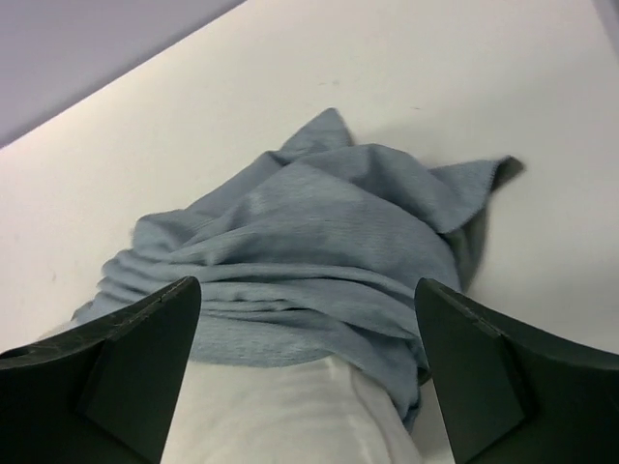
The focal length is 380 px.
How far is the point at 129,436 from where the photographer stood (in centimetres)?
9.3

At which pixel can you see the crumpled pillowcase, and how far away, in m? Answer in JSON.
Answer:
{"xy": [309, 242], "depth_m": 0.274}

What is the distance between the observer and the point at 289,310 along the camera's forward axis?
0.26 m

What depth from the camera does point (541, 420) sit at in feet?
0.22

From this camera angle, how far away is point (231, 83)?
1.690 feet

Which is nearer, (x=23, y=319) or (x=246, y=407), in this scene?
(x=246, y=407)

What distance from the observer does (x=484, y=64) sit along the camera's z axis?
385 mm

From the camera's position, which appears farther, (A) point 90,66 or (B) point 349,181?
(A) point 90,66

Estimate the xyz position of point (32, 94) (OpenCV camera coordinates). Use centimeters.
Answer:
(-44.3, -22.0, 60.6)

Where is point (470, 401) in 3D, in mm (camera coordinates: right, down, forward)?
(41, 43, 96)

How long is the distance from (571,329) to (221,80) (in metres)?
0.50

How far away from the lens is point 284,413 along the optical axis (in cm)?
23.3

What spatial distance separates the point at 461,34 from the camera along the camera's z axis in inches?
15.63

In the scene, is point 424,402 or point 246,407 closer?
point 246,407

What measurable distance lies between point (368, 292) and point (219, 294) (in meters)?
0.11

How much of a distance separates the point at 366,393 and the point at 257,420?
0.07 m

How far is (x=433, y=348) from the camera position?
125 millimetres

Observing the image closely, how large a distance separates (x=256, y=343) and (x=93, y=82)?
0.57m
